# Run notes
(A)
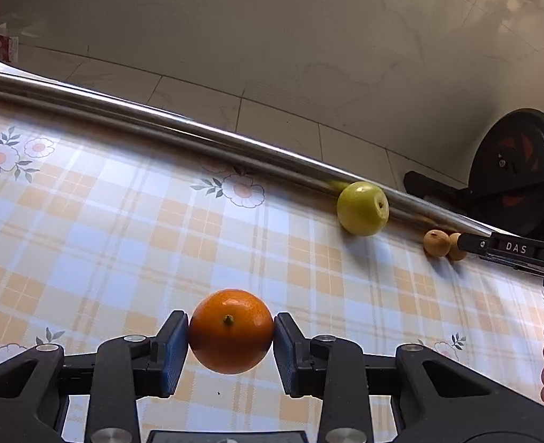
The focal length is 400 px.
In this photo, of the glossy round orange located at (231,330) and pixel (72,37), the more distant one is pixel (72,37).
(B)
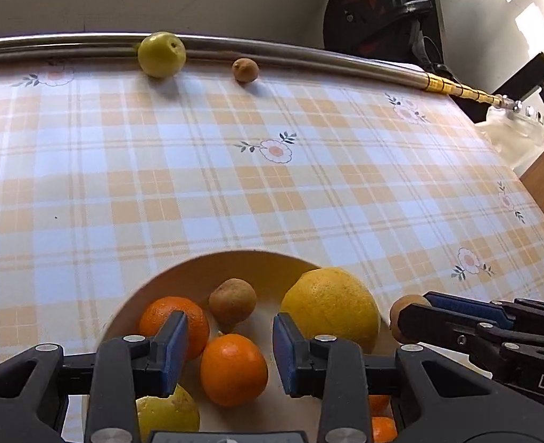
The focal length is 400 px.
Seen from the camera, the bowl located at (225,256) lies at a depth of 23.8 cm.
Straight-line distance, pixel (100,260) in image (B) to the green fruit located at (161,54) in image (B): 21.4 cm.
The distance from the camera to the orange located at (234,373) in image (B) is 18.5 cm.
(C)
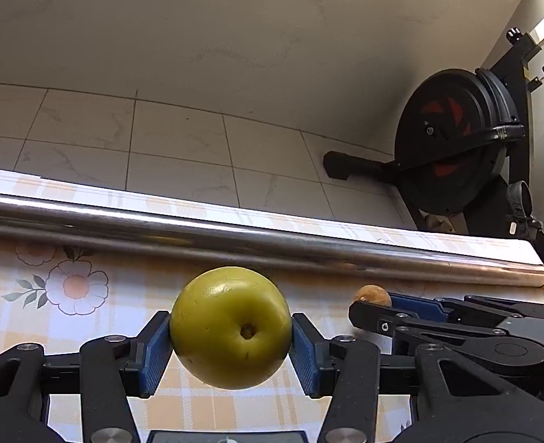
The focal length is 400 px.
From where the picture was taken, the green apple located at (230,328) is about 12.7 cm away.
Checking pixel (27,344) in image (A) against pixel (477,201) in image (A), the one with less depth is pixel (27,344) in image (A).
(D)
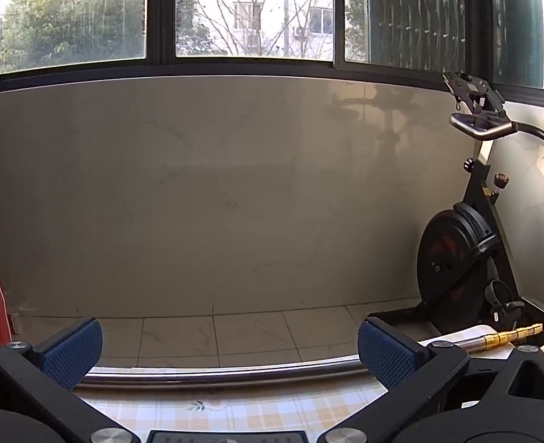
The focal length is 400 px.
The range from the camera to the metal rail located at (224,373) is 58.6 cm.
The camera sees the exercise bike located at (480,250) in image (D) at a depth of 122.9 cm.
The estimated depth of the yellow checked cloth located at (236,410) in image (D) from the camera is 54.2 cm.
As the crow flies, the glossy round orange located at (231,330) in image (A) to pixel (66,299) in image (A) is 14.8 cm.
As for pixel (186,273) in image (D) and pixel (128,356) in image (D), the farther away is pixel (186,273) in image (D).
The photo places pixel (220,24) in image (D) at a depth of 146.2 cm.
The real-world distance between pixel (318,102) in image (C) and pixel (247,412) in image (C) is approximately 127.9 cm.
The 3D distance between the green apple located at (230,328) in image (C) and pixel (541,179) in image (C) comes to 131.0 cm.
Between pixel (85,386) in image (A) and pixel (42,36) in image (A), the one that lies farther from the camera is pixel (42,36) in image (A).
